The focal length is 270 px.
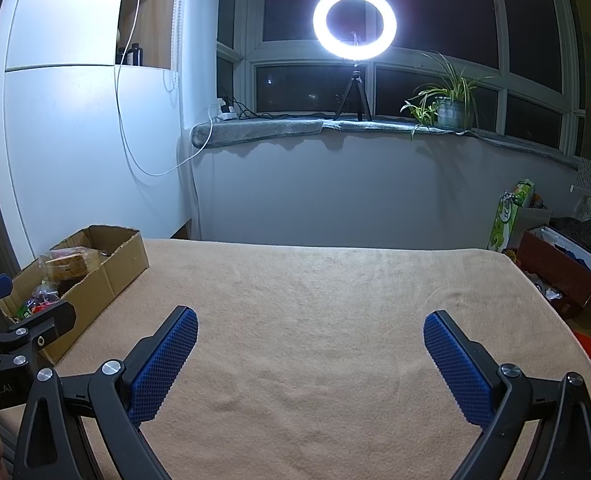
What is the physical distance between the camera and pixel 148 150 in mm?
648

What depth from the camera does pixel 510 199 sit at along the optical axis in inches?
28.00

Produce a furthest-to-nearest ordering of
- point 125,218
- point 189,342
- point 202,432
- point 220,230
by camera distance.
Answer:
point 220,230 → point 125,218 → point 202,432 → point 189,342

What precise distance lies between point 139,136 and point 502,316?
84.3 centimetres

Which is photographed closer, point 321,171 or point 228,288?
point 228,288

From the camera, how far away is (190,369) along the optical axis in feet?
0.800

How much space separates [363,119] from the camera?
0.800m

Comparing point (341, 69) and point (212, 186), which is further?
point (341, 69)

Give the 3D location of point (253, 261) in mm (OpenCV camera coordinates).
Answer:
(-68, 34, 432)

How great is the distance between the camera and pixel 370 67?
1.260 metres

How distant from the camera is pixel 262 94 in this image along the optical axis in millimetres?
1438

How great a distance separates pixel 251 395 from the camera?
0.220 m

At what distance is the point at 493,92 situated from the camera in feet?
3.926

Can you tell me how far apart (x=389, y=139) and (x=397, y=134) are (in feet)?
0.099

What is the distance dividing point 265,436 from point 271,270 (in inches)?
10.11

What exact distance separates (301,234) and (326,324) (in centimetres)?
61.5

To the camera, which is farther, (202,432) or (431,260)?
(431,260)

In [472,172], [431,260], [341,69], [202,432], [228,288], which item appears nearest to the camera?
[202,432]

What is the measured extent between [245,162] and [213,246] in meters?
0.434

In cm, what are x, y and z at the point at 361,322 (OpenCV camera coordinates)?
(7.8, 9.8, 30.9)

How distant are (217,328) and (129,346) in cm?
11.2

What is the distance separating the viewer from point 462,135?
0.700m

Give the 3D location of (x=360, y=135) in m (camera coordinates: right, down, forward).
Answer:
(0.192, -0.310, 0.758)
